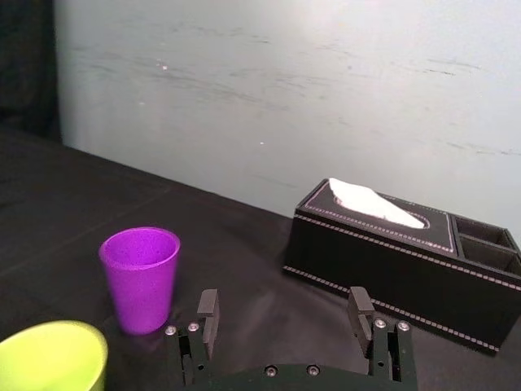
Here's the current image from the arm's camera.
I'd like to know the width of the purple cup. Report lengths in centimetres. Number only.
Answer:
5.7
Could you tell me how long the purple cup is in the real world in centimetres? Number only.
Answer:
9.4
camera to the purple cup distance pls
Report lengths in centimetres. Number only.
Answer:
31.4
